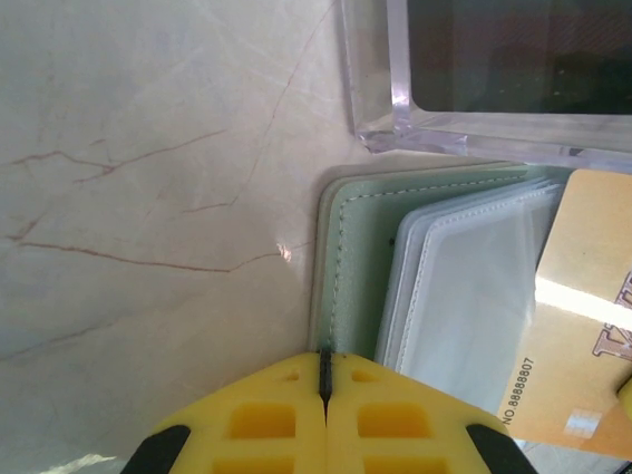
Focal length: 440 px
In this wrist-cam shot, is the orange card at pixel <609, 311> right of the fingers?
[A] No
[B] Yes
B
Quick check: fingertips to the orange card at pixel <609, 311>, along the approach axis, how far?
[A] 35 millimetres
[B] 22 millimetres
B
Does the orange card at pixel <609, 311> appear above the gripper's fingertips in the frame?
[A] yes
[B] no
A
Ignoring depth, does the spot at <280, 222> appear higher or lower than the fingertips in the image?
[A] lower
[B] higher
B
